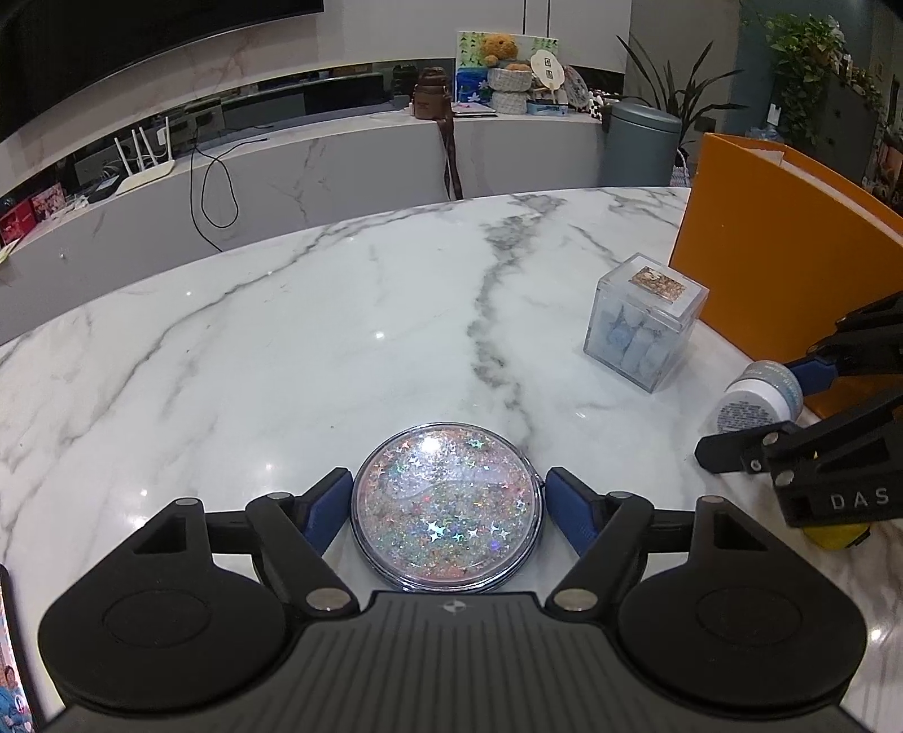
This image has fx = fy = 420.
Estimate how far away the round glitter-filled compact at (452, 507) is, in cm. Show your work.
True size ~ 6.6 cm
Opposite edges: (351, 507), (543, 507)
Apparent size = 543 - 351 = 192 px
Distance from the camera = focal length * true size / apparent size = 420 * 6.6 / 192 = 14.4 cm
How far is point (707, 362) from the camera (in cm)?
21.5
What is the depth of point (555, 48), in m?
1.147
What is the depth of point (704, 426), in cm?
18.3
